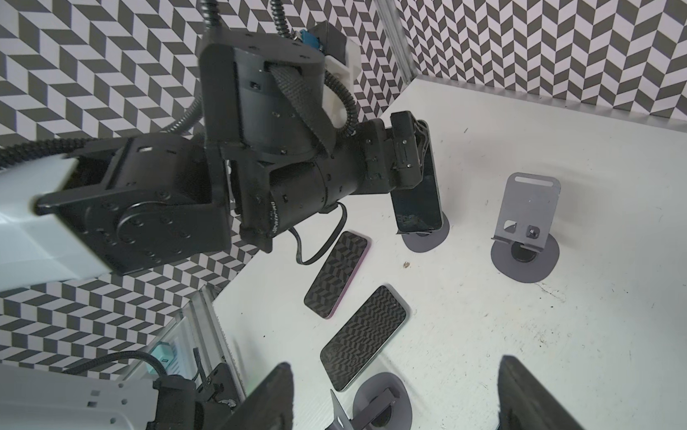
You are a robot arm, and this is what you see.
1. Is pixel (x=224, y=174) nearer than 30 cm to the camera or not?
yes
2. How far is pixel (x=434, y=250) from me, looking through this camera in cm? Reply in plain English.
Its depth is about 42.9 cm.
3. Need the closer of pixel (x=673, y=130) and pixel (x=243, y=406) to the camera. Reply in plain English.
pixel (x=243, y=406)
